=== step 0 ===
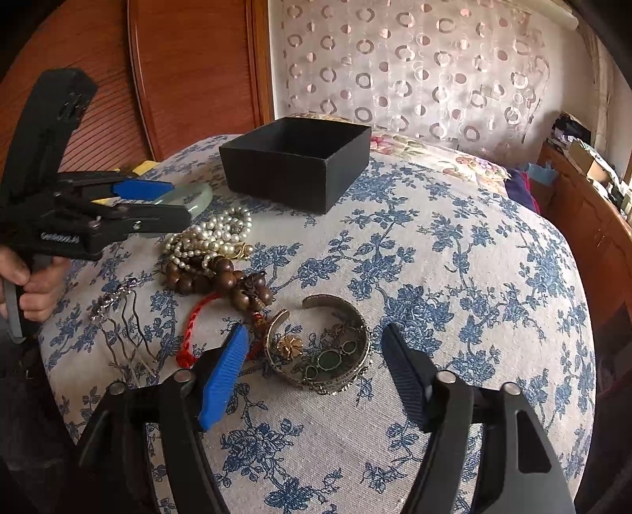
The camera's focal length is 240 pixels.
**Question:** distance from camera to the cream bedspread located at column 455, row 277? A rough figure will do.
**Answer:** The camera is 17 cm from the cream bedspread located at column 455, row 277.

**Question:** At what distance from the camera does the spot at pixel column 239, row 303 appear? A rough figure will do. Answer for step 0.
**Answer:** I'd estimate 15 cm.

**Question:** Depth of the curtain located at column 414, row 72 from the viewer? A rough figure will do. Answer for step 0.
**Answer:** 132 cm, roughly.

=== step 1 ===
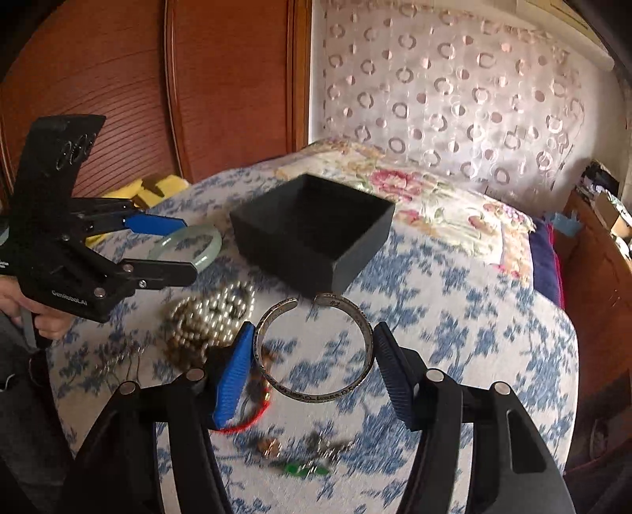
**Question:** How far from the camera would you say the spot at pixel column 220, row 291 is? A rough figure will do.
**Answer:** Approximately 23 cm.

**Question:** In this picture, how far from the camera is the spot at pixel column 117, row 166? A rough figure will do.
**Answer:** Maybe 61 cm.

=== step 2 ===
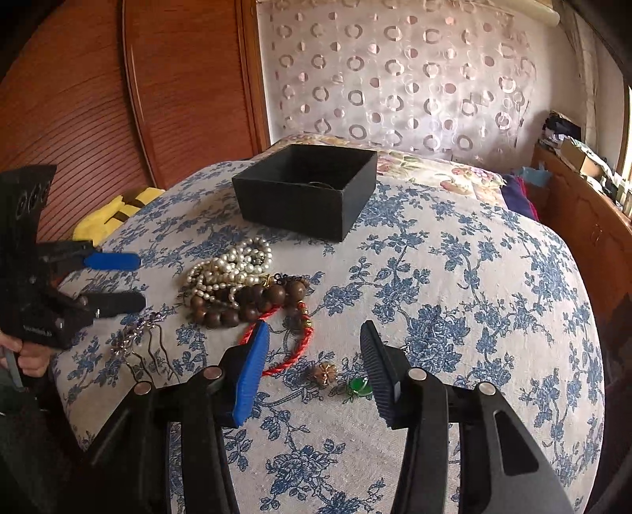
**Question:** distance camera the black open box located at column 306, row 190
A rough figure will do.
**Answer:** Estimated at 21 cm.

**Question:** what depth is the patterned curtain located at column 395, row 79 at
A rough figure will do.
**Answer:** It's about 144 cm away.

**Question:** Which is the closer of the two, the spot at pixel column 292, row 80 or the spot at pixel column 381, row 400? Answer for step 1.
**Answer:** The spot at pixel column 381, row 400 is closer.

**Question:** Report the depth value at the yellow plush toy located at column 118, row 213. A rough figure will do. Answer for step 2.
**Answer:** I'd estimate 53 cm.

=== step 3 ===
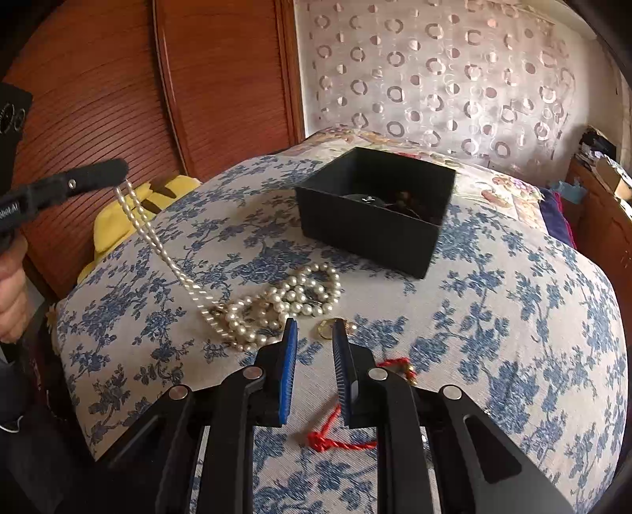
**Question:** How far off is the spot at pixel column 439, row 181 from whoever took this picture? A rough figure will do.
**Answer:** 23 cm from the camera.

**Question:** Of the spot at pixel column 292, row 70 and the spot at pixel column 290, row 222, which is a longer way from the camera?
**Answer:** I think the spot at pixel column 292, row 70.

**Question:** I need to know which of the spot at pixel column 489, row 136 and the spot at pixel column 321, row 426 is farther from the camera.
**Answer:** The spot at pixel column 489, row 136.

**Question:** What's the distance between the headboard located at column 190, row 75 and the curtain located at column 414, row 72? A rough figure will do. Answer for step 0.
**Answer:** Somewhere around 162 cm.

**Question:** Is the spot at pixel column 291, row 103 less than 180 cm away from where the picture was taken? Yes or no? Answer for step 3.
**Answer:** yes

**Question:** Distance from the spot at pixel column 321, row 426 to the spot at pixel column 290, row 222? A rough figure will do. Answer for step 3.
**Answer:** It's about 21 cm.

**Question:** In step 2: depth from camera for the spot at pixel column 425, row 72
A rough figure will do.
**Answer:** Estimated at 130 cm.

